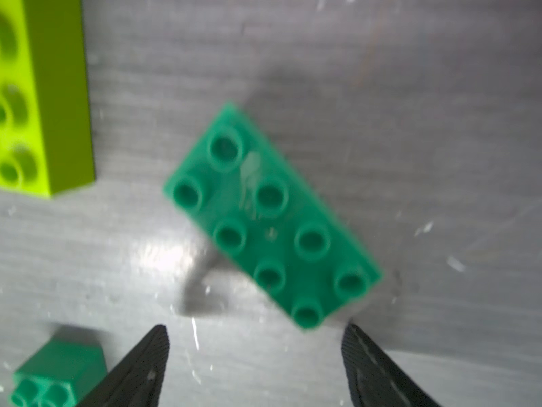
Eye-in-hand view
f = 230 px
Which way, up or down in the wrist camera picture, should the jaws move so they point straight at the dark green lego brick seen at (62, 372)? Down.
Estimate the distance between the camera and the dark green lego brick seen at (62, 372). Approx. 10.9 centimeters.
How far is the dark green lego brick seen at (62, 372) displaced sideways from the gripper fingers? Left by 9.5 centimeters.
